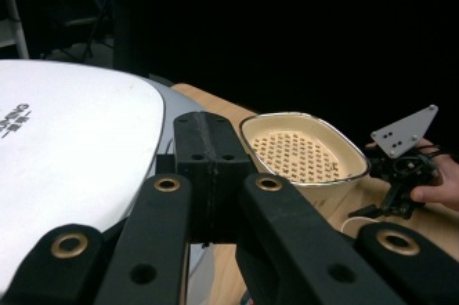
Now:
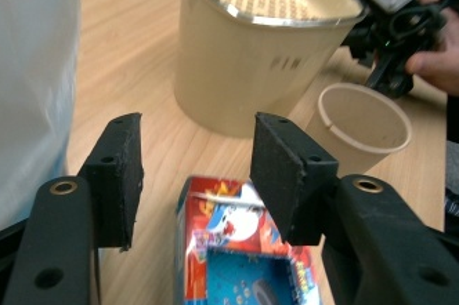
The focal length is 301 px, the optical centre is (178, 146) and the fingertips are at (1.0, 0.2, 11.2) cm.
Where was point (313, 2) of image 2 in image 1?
[332, 149]
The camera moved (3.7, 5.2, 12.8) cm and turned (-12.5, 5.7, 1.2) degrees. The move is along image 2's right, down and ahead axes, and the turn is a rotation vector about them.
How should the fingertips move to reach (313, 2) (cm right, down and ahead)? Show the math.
Match in image 1: (332, 149)
Lens distortion: small
With the camera's turn undone = (332, 149) rotated by (12.5, -5.7, -1.2) degrees = (298, 81)
Parallax in y = 81 − 2 = 79 px
Pixels from centre = 81 − 146 = -65 px
Depth = (focal length × move down − pixels from centre × move ahead) ÷ parallax = (301 × 5.2 − (-65) × 12.8) ÷ 79 = (1565.2 − (-832)) ÷ 79 = 2397.2 ÷ 79 = 30.3 cm
Right of the camera ≈ 13.7 cm
Down from the camera ≈ -14.8 cm
From the fingertips = (right, down, depth) − fingertips = (13.7, -14.8, 30.3) − (1.0, 0.2, 11.2) = (12.7, -15.0, 19.1) cm
Is that point where the fingertips would close? no
